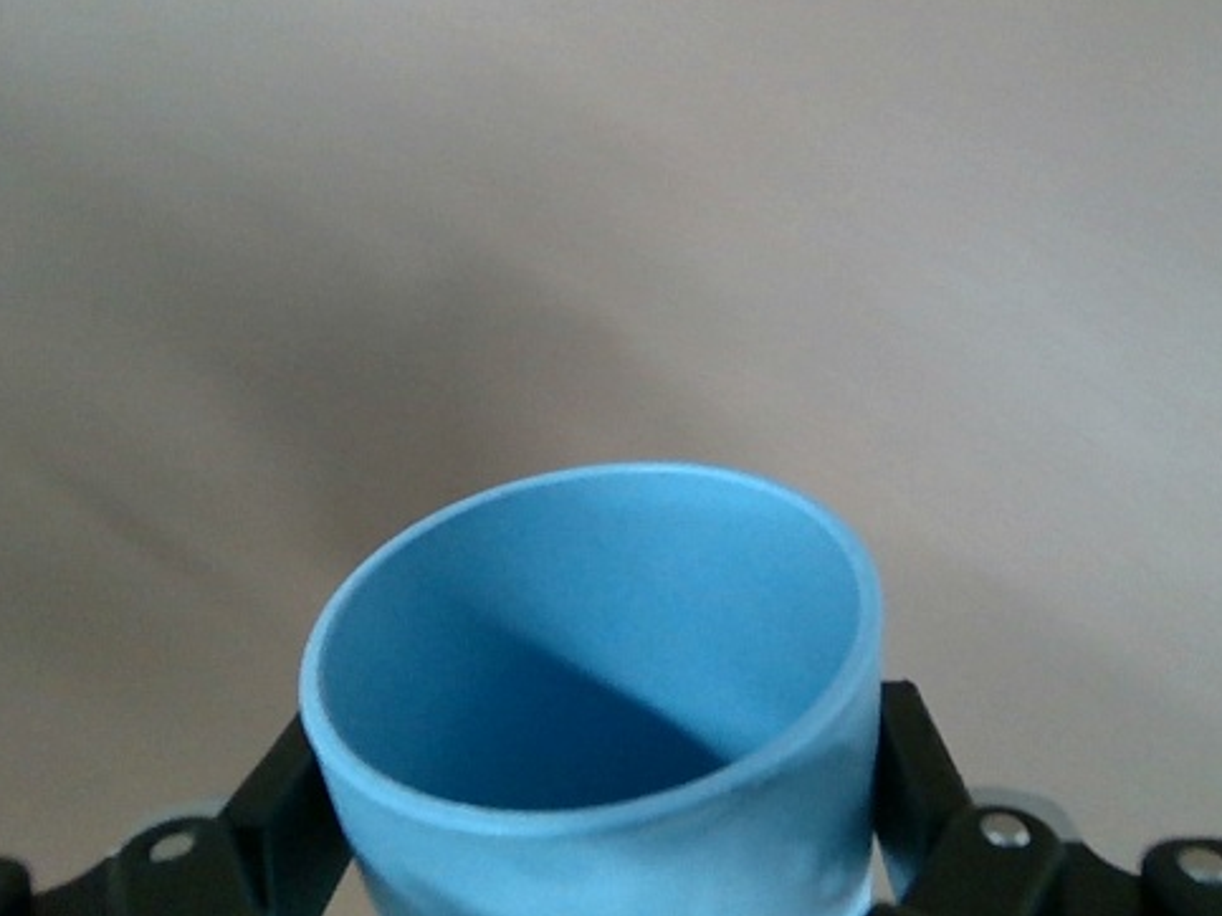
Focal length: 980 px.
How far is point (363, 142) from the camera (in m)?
0.307
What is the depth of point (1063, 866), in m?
0.103
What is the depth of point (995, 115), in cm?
29.2
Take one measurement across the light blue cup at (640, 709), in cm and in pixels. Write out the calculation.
True span ≈ 7.1 cm
Endpoints: (302, 709), (876, 709)
Apparent span = 876 − 302 = 574 px
